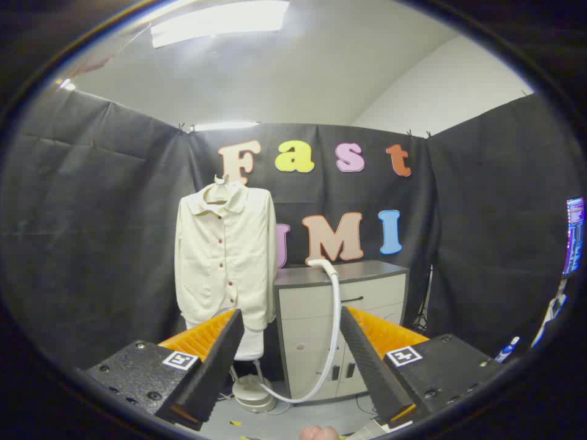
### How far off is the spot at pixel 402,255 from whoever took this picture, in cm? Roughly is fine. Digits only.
115

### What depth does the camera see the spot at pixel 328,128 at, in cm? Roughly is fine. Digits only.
123

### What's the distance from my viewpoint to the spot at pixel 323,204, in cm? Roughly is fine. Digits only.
115

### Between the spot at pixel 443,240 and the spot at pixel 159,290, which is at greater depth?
spot at pixel 443,240

